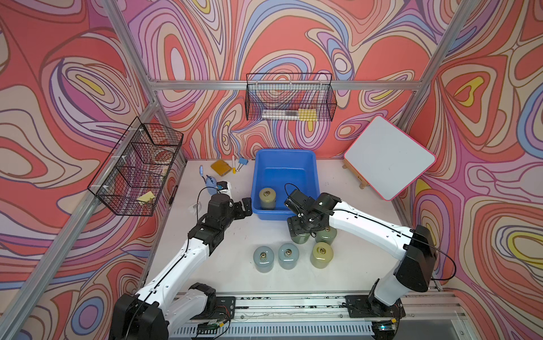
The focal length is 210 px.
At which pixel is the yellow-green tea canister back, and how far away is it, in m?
(322, 254), 0.786 m
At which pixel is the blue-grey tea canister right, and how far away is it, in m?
(288, 253), 0.782 m
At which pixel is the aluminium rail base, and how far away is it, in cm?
(306, 316), 74.0 cm
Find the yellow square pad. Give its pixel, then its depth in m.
(221, 166), 1.178 m
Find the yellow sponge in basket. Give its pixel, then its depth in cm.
(148, 196), 72.8 cm
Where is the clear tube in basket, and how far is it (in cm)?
(291, 114), 82.6 cm
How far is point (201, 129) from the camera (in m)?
1.11
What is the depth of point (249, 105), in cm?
92.9
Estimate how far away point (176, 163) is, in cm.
120.6
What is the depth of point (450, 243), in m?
0.79
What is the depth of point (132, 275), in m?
0.82
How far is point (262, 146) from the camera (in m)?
1.20
